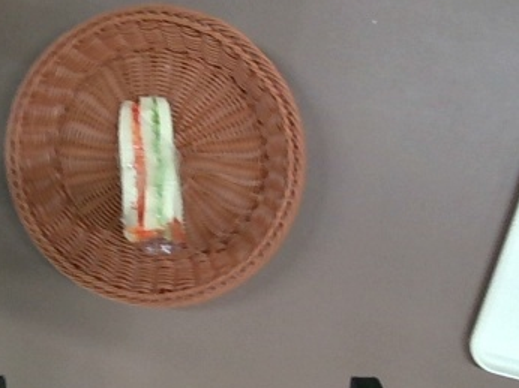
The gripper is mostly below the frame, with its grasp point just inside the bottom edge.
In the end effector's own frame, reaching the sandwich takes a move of 0.056 meters left, 0.018 meters up and 0.375 meters forward.
